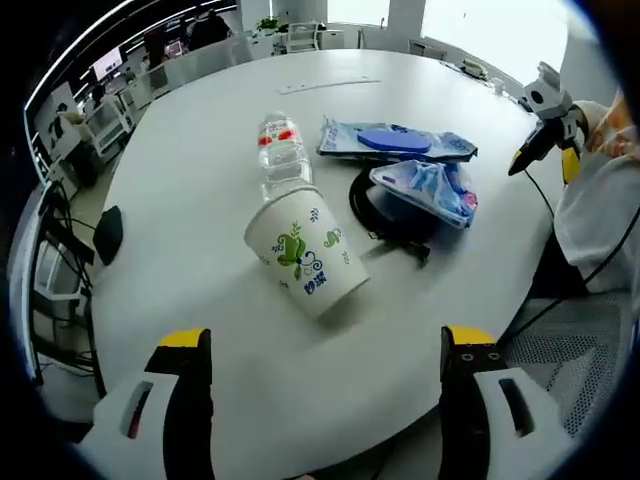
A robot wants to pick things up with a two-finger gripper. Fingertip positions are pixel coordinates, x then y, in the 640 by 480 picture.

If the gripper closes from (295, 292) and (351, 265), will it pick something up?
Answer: No

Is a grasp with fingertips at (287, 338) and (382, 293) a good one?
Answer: No

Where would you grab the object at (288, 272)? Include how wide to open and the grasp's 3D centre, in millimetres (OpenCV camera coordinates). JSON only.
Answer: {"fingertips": [[260, 285], [354, 232]], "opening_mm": 79, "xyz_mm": [-12, 15, 150]}

